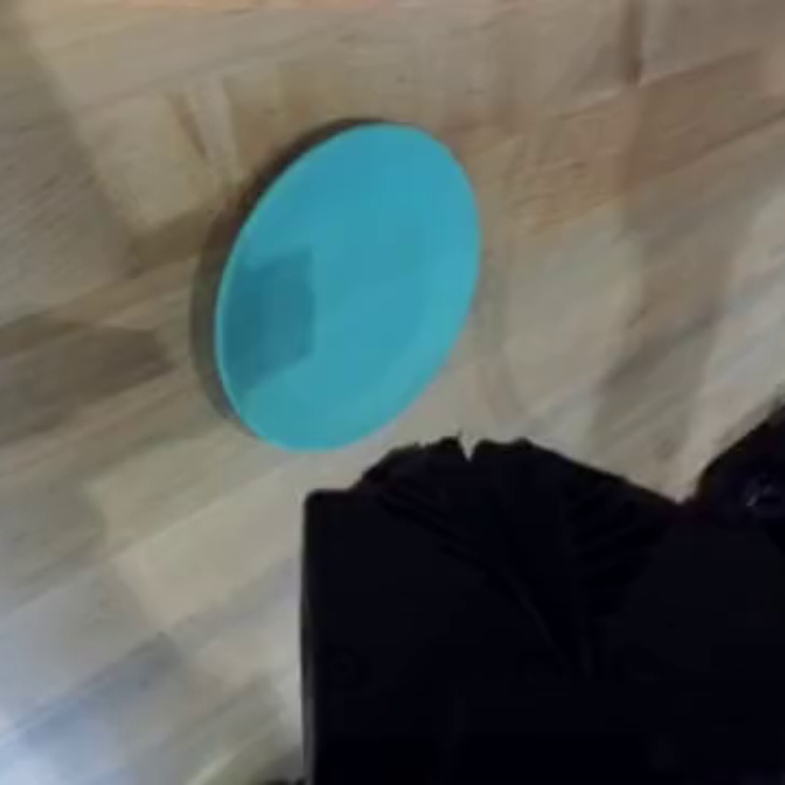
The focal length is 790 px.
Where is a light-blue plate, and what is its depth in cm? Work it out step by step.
Pixel: (347, 284)
Edge pixels: (273, 443), (420, 132)
Size in the image = √((420 − 273)² + (443 − 132)²) = 344 px
Actual size ≈ 11.3 cm
Distance = focal length × actual size ÷ size in the image = 790 × 11.3 ÷ 344 = 26.0 cm
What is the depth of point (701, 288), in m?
0.439
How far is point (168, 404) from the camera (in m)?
0.250
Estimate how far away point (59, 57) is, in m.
0.188
